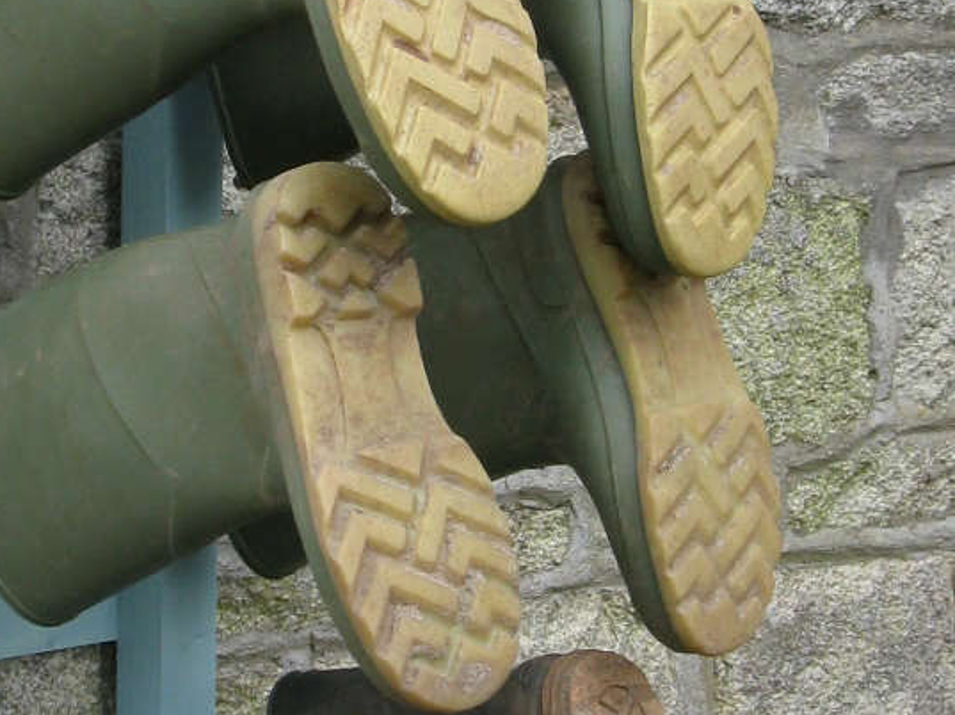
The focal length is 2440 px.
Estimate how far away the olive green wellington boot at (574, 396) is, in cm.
100.8
